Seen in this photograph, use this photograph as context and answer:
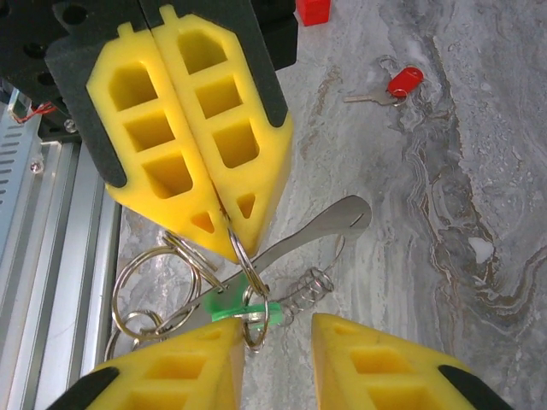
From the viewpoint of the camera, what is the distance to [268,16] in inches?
4.85

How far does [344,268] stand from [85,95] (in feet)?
0.72

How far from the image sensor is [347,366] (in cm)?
6.4

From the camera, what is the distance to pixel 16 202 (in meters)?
0.30

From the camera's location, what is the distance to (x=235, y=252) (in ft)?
0.29

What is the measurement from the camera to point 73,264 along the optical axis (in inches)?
10.70

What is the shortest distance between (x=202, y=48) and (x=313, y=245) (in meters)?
0.20

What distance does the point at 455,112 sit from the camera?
0.32 m

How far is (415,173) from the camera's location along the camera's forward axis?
0.970 feet

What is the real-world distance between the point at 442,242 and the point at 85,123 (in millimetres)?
264

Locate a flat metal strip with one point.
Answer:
(318, 229)

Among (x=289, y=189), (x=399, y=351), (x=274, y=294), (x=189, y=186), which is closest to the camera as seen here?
(x=399, y=351)

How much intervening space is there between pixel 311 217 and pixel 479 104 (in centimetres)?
20.9

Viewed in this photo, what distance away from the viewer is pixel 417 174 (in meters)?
0.30

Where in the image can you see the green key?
(244, 311)

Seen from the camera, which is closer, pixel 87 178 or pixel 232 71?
pixel 232 71

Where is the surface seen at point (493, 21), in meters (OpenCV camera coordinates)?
(0.252, -0.211, 0.380)

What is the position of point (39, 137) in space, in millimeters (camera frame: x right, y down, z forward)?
(-235, -67, 330)

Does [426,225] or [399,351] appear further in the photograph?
[426,225]

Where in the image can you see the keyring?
[249,278]

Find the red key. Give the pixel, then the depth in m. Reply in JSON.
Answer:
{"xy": [402, 83], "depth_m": 0.335}
